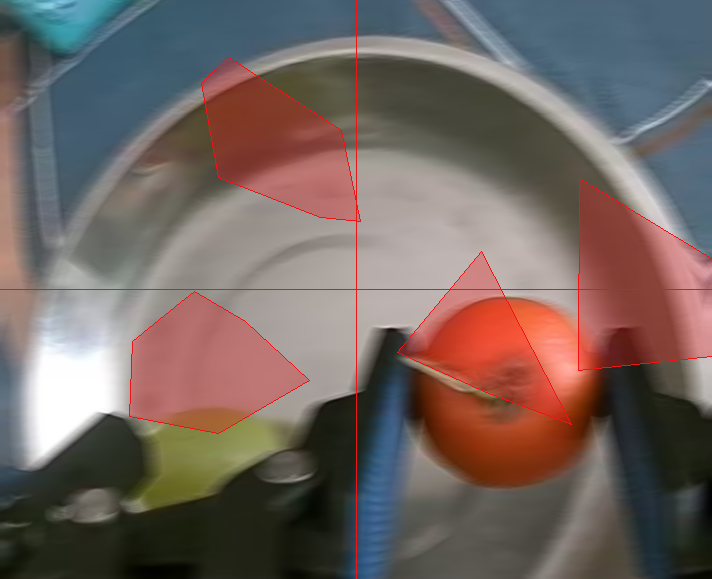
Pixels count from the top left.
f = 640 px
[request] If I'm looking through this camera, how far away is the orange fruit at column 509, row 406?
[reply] 4.0 inches.
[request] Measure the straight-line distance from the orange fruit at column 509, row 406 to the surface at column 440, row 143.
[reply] 5.1 inches.
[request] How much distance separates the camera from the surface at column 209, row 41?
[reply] 11.1 inches.
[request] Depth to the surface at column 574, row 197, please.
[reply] 7.1 inches.
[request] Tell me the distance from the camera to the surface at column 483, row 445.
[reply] 4.1 inches.
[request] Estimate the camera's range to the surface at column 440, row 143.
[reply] 8.4 inches.
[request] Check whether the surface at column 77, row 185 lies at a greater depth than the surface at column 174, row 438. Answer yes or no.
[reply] Yes.
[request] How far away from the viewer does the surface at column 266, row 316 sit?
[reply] 9.1 inches.
